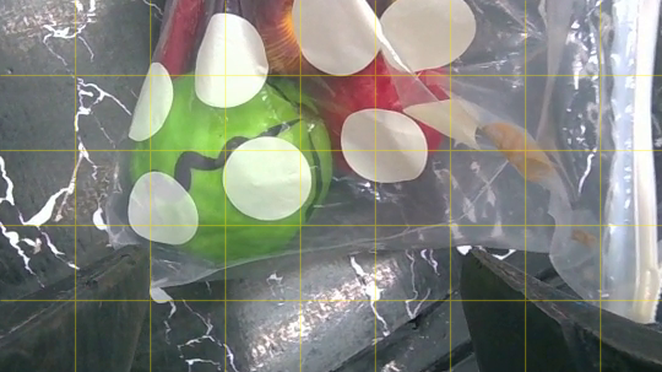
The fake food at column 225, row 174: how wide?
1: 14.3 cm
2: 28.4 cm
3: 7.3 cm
3
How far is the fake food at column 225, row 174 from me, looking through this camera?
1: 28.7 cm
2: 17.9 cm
2
